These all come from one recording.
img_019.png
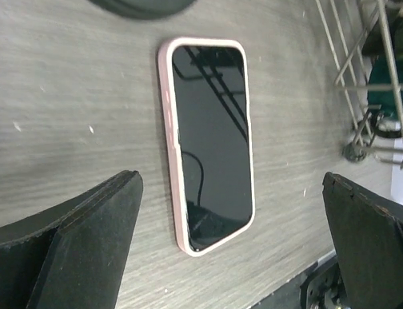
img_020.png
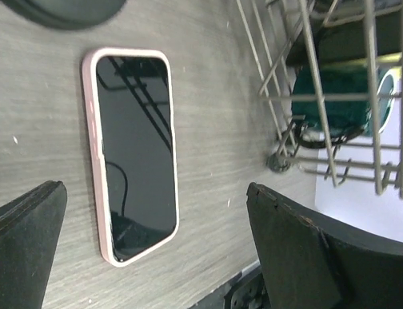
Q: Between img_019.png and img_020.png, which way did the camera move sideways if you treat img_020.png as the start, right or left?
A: Left.
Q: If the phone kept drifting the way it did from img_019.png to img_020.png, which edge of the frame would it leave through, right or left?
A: Left.
